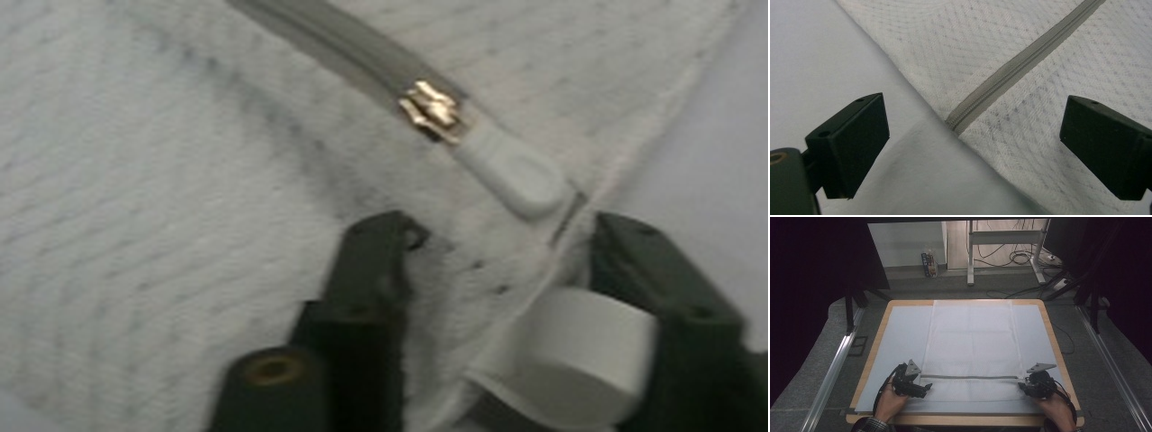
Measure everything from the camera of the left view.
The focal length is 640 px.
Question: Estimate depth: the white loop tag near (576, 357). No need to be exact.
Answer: From the lens, the white loop tag near (576, 357) is about 3 inches away.

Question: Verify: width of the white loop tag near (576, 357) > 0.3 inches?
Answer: yes

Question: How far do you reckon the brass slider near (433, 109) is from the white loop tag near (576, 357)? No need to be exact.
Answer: Straight-line distance, the brass slider near (433, 109) to the white loop tag near (576, 357): 2 inches.

